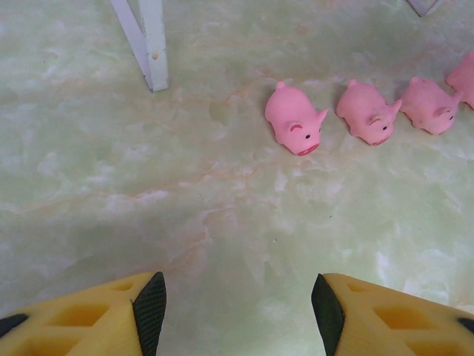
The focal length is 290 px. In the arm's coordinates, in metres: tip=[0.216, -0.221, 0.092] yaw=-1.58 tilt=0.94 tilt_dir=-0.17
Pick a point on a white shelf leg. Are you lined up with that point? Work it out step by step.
White shelf leg: pixel (149, 45)
Spot straight below the gripper: (211, 283)
Offset right in the image ~ -0.047 m
Offset up in the image ~ 0.120 m
Image right, in the arm's axes = (cos(yaw), sin(yaw)) = (cos(-1.58), sin(-1.58)) = (-0.009, -1.000)
Image up, in the arm's axes = (-sin(yaw), cos(yaw)) = (1.000, -0.009)
Move = offset right * image right + offset up * image up = -0.047 * (-0.009, -1.000) + 0.120 * (1.000, -0.009) = (0.120, 0.046) m
New position = tip + move = (0.216, -0.221) + (0.120, 0.046) = (0.336, -0.175) m
Length of the move = sqrt(0.120**2 + 0.046**2) = 0.129 m
Lined up (within 0.02 m)? 0.129 >= 0.02, so no
